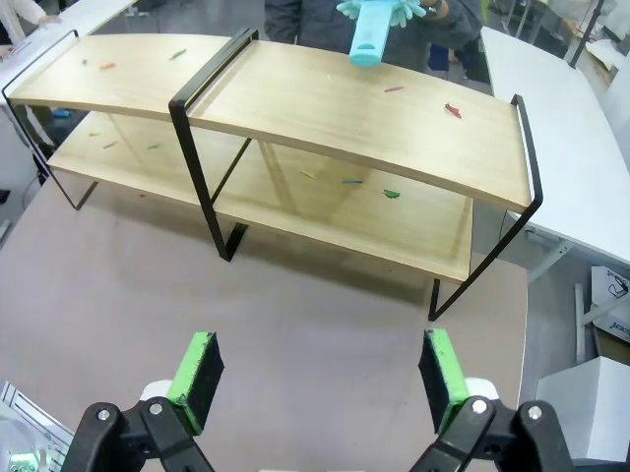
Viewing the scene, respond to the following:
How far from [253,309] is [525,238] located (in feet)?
5.303

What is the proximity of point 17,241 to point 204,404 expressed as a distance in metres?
0.888

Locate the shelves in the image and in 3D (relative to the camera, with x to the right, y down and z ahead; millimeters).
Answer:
[325, 108], at (11, -152, 382)

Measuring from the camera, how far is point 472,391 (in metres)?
0.090

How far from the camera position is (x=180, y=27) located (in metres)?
2.576

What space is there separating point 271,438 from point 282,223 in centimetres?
34.0

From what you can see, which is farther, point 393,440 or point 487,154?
point 393,440

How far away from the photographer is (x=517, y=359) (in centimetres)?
57.8

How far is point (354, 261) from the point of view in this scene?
67.2 centimetres

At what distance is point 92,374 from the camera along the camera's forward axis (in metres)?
0.529

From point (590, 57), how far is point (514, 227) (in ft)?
6.022

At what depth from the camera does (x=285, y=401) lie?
0.537 m

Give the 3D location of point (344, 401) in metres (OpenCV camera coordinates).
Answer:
(0.047, 0.259, 0.541)

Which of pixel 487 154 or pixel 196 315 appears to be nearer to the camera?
pixel 487 154

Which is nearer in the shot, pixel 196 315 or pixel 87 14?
pixel 196 315

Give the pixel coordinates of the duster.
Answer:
(374, 25)

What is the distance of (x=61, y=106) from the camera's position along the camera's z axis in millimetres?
411

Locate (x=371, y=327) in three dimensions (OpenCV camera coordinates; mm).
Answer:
(98, 149, 607)

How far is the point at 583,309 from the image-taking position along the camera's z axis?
144.6 centimetres
